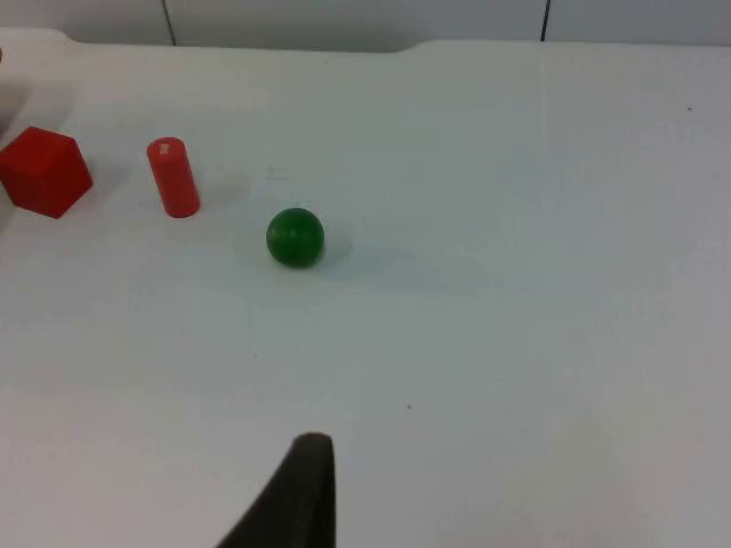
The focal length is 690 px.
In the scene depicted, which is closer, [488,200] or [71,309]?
[71,309]

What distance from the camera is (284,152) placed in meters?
0.614

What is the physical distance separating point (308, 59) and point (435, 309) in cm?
35.3

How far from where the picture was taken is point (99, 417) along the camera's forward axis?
443mm

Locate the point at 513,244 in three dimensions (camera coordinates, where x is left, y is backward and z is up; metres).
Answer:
(-0.112, -0.525, 0.037)

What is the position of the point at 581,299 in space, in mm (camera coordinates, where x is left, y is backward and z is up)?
(-152, -487, -4)

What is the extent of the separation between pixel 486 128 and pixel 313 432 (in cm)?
33.3

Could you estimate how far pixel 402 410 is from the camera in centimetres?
43.5

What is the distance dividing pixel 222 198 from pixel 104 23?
1.100ft

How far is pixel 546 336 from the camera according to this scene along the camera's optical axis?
0.468 meters

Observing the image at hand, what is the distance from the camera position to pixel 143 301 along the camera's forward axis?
50.5cm

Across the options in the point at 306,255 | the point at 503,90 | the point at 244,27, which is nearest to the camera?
the point at 306,255

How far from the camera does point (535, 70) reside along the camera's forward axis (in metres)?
0.679

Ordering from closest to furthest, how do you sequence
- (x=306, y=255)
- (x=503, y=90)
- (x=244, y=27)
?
(x=306, y=255) < (x=503, y=90) < (x=244, y=27)

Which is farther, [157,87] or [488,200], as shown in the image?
[157,87]

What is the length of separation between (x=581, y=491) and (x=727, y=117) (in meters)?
0.397

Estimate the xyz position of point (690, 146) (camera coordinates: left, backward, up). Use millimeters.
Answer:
(-274, -591, 124)

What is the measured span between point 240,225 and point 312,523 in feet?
1.595

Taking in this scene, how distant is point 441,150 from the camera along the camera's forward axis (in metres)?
0.605

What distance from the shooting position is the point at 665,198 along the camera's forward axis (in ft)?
1.808

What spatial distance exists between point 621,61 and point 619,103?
2.84 inches

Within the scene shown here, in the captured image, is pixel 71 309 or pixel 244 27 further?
pixel 244 27

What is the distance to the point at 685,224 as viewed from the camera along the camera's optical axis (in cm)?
53.1
